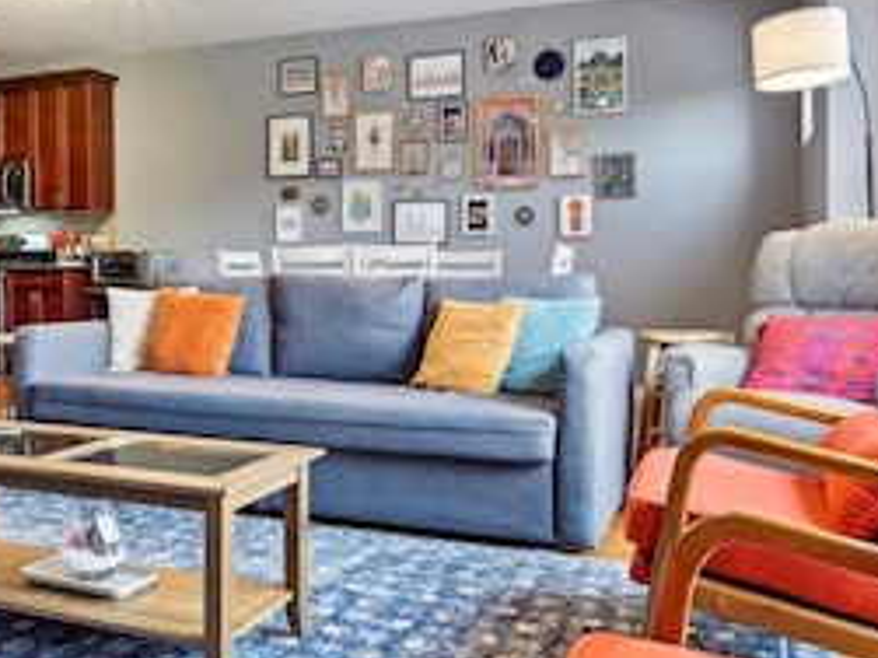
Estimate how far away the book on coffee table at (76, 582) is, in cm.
204.5
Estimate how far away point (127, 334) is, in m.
3.851
